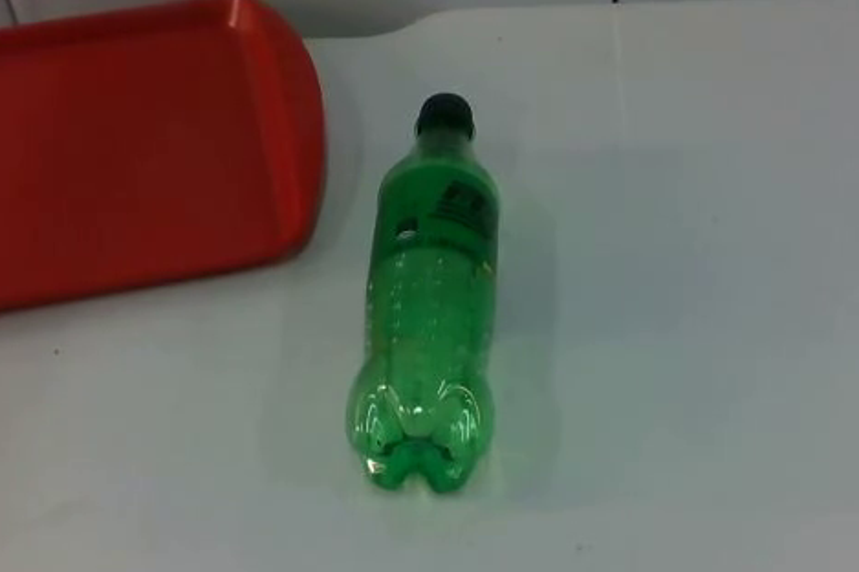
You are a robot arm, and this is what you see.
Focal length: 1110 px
Down or up: in the picture, where is the black cap located at (445, 110) compared with the bottle located at (422, 398)? Up
Does the bottle located at (422, 398) measure narrower than 90 millimetres? Yes
